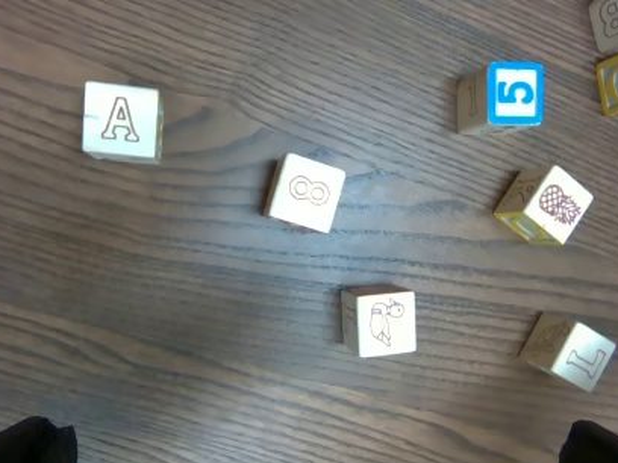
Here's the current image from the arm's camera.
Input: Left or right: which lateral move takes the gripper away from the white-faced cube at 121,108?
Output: right
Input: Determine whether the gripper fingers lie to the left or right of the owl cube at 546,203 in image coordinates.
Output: left
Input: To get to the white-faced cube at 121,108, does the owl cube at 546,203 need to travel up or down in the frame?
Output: up
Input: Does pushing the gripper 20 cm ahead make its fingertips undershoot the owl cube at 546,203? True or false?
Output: false
